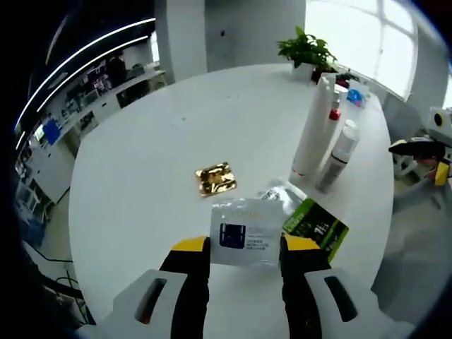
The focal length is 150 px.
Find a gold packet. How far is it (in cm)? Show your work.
Location: (215, 178)
Endpoints: (199, 184), (232, 174)
Span in pixels = √((232 - 199)² + (184 - 174)²) = 34 px
Actual span ≈ 6.2 cm
Depth = focal length × actual span / span in pixels = 150 × 6.2 / 34 = 27.4 cm
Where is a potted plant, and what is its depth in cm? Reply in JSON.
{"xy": [314, 56], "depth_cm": 56.8}
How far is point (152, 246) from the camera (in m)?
0.18
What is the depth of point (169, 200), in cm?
23.4
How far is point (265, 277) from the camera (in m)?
0.16
